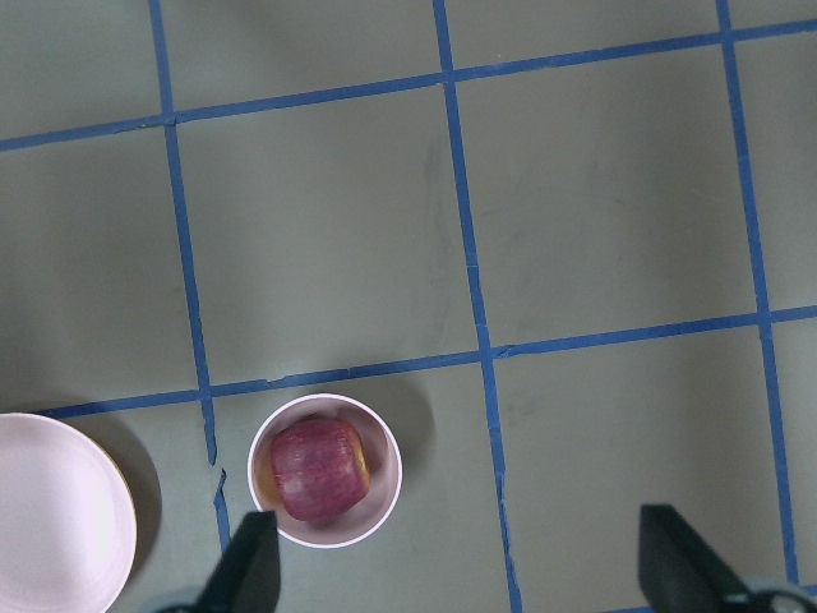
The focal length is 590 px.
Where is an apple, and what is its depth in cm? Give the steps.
Location: (319, 460)
Edge pixels: (307, 418), (331, 517)
Apparent size = sqrt((331 - 307)**2 + (517 - 418)**2) = 102 px
True size ~ 8.2 cm
Depth = focal length * true size / apparent size = 590 * 8.2 / 102 = 47.4 cm
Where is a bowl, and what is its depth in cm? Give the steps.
Location: (367, 516)
Edge pixels: (324, 393), (324, 548)
Apparent size = 548 - 393 = 155 px
True size ~ 12.3 cm
Depth = focal length * true size / apparent size = 590 * 12.3 / 155 = 46.8 cm
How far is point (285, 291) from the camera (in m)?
0.506
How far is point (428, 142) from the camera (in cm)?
49.8
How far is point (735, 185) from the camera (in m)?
0.492
